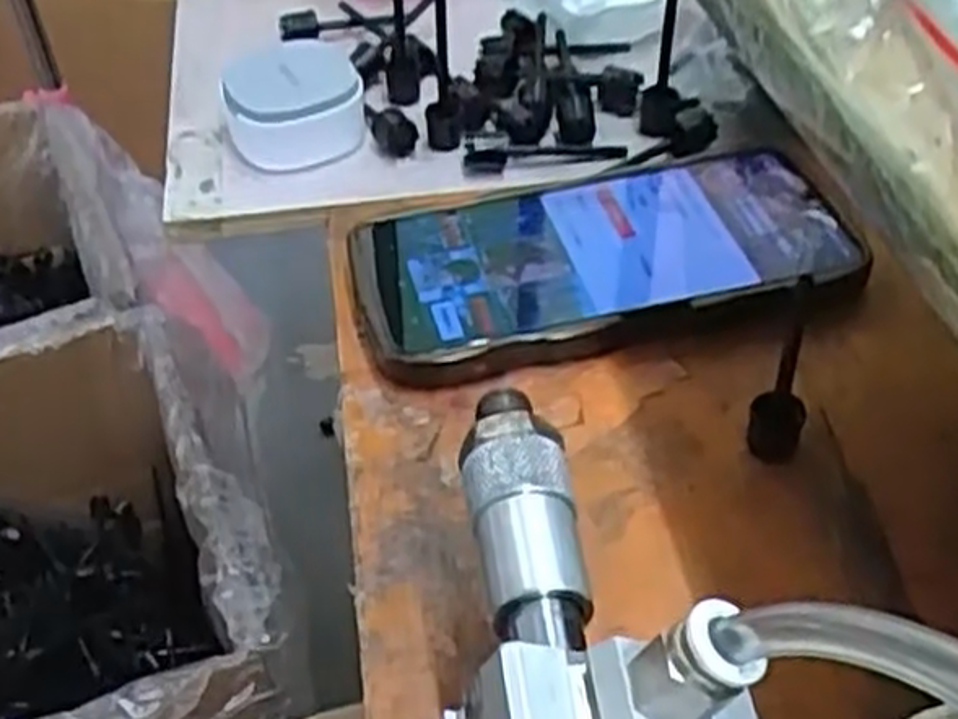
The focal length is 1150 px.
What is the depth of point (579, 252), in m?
0.384
